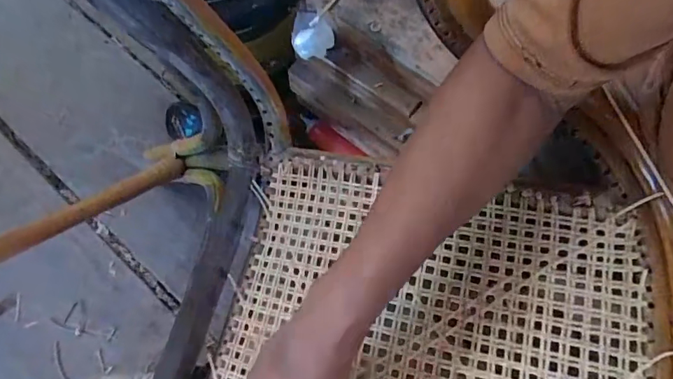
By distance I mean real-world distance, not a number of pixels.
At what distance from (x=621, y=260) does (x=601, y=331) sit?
5.8 cm

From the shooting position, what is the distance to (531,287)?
1.245 ft

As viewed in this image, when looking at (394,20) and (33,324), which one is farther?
(33,324)

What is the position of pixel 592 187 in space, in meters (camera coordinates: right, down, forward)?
(0.212, -0.002, 0.381)

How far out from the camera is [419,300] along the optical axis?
40.2 centimetres

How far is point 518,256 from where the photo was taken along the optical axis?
0.389 meters

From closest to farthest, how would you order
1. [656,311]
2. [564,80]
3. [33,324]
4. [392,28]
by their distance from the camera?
[564,80], [656,311], [392,28], [33,324]

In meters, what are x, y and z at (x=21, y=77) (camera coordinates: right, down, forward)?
(-0.591, -0.210, 0.828)

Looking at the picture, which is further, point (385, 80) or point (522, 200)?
point (385, 80)

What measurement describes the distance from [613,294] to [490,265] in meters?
0.091

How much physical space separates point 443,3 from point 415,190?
0.138m

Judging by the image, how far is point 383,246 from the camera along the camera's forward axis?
12.32 inches

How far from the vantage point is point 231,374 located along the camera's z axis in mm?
437

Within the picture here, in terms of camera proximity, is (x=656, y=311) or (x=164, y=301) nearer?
(x=656, y=311)

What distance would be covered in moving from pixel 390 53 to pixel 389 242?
0.314 m

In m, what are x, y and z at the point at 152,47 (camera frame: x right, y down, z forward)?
(-0.173, -0.133, 0.416)

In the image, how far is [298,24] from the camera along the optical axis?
1.876ft

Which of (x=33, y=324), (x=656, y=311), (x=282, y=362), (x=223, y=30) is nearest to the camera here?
(x=282, y=362)

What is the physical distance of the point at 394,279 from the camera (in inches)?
12.24

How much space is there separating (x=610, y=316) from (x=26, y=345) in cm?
78.8

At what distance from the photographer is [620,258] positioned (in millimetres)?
366

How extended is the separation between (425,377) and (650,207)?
22.5 centimetres

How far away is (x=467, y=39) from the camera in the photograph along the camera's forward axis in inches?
13.84
